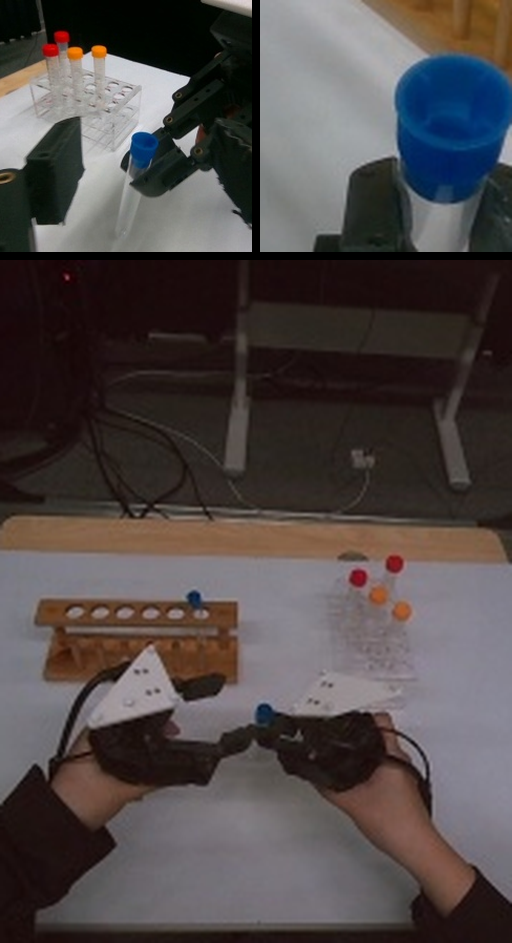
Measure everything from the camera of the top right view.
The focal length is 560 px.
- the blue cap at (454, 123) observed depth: 0.069 m
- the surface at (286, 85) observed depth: 0.297 m
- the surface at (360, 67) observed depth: 0.305 m
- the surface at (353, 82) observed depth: 0.297 m
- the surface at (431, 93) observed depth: 0.068 m
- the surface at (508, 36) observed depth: 0.265 m
